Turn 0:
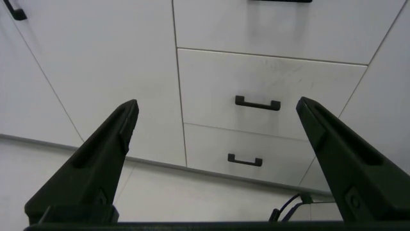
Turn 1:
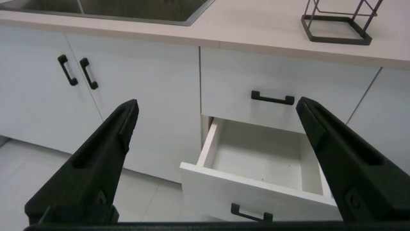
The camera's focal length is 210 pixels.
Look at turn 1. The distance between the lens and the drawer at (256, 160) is 68.3 centimeters.
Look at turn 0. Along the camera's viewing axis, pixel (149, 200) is 70.4 centimeters out.
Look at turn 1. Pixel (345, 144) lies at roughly 9.1 centimeters from the camera.
